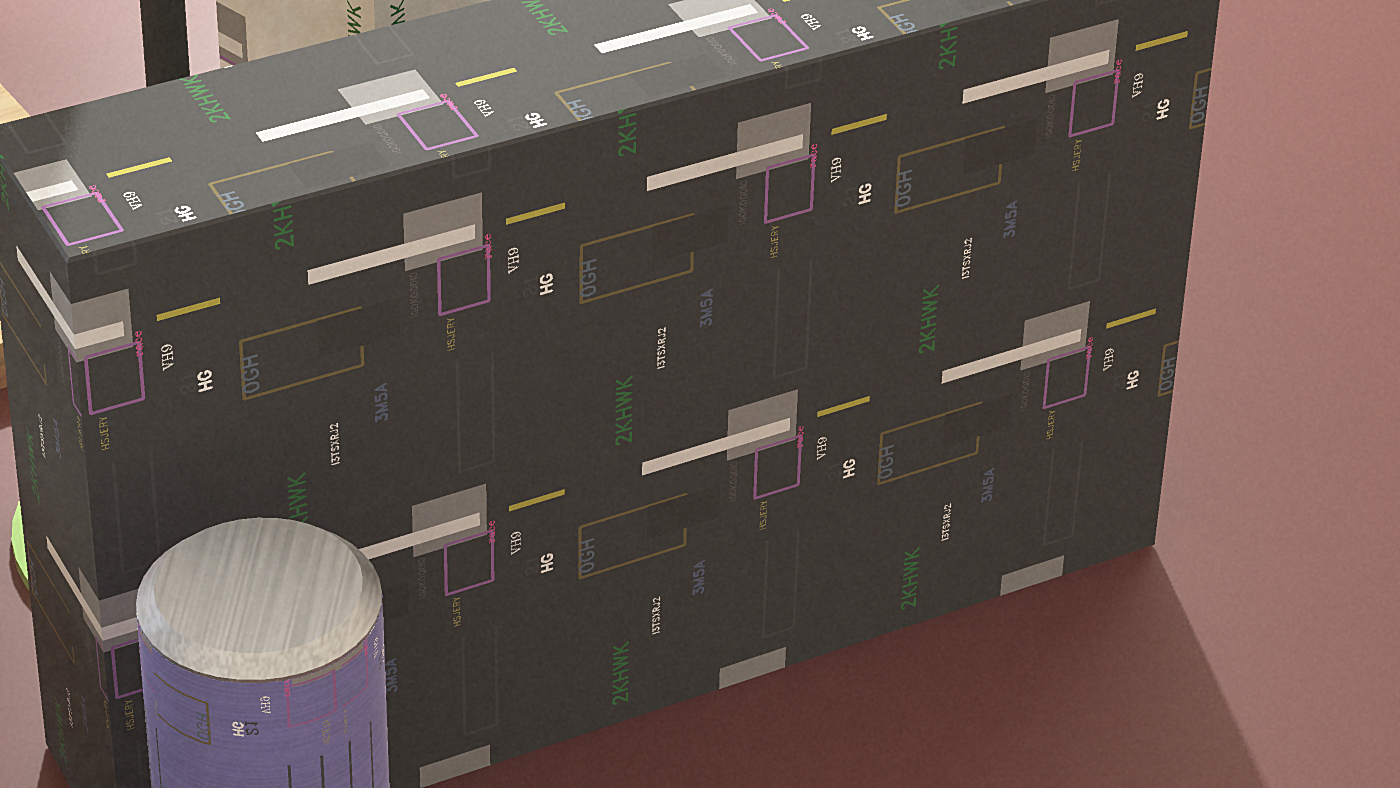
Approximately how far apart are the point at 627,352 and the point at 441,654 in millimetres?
92

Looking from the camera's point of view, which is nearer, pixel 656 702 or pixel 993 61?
pixel 993 61

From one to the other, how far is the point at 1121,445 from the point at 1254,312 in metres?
0.133

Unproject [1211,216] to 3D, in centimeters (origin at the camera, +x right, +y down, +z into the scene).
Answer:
(15.6, -5.4, 120.7)

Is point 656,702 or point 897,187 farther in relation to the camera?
point 656,702

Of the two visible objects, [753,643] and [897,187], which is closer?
[897,187]

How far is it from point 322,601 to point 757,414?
16.5 centimetres

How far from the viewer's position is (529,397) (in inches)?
37.05

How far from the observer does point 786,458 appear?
0.994m

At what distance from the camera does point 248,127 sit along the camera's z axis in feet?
2.940

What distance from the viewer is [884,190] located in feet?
3.141

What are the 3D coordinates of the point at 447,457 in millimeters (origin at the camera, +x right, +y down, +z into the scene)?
(-60, 15, 940)

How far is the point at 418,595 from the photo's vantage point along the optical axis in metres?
0.961

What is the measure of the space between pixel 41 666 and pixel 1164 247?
0.303 m

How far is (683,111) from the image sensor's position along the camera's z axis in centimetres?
91.3

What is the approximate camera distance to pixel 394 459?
932mm

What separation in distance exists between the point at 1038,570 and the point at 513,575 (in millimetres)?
165

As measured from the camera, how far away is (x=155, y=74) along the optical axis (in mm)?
1093

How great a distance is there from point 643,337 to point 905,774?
142 mm

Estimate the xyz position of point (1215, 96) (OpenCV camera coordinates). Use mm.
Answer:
(164, -94, 1259)

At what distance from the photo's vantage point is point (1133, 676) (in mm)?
1040
